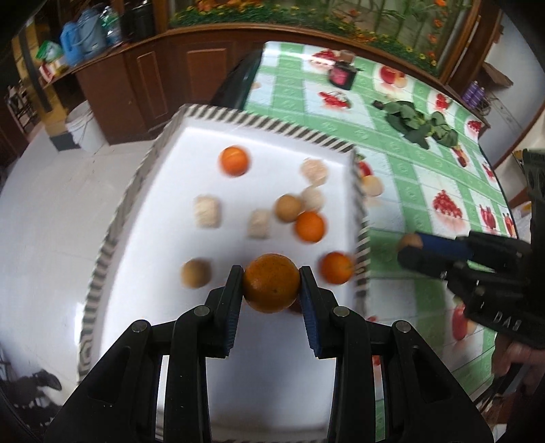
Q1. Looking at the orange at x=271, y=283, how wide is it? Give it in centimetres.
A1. 3.0 centimetres

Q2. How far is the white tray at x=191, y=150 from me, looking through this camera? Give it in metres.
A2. 0.230 metres

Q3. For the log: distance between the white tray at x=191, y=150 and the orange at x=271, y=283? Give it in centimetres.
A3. 19.8 centimetres

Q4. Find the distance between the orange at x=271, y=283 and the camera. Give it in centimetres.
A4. 10.3 centimetres

